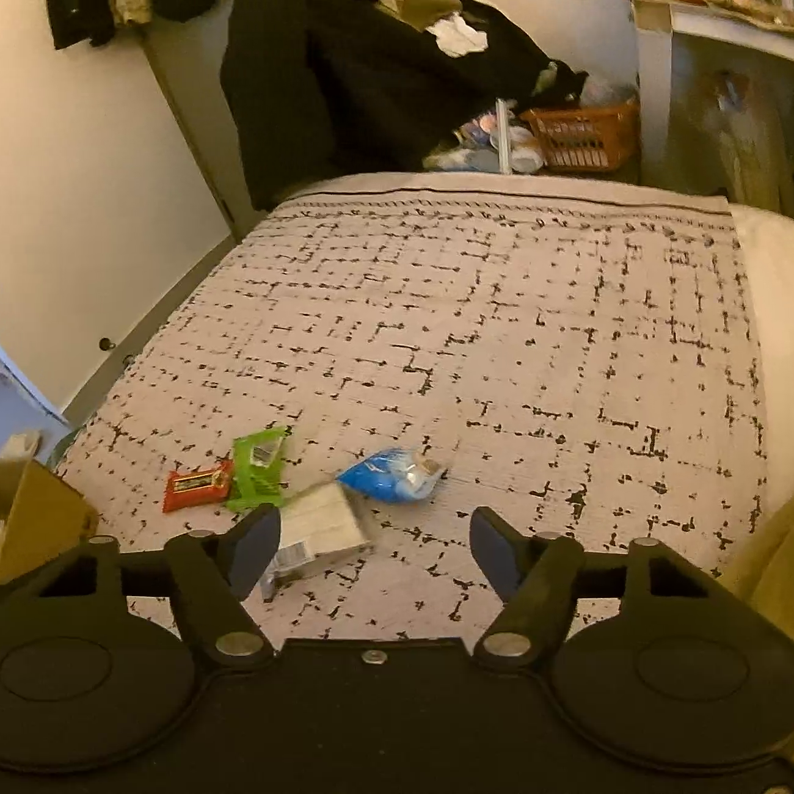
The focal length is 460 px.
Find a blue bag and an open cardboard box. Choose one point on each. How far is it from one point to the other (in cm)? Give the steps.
Blue bag: pixel (393, 480), depth ≈ 25.2 cm
Open cardboard box: pixel (26, 520), depth ≈ 25.8 cm
Offset across the image ≈ 27.3 cm
Depth offset = 25.8 − 25.2 = 0.6 cm
Straight-line distance = √(offset across the image² + depth offset²) = √(27.3² + 0.6²) = 27.3 cm
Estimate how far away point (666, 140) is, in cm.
43.7
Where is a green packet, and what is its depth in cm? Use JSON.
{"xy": [258, 468], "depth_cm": 29.7}
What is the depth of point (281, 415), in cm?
34.6
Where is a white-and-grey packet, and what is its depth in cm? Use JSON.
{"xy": [316, 529], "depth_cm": 24.9}
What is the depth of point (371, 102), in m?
0.470
